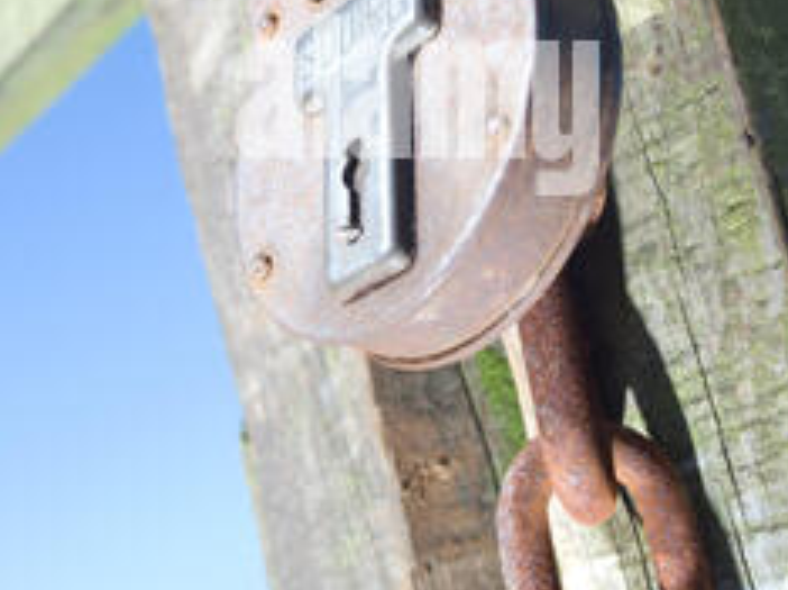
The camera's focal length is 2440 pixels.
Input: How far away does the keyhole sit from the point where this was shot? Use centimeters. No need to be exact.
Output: Approx. 40 cm.
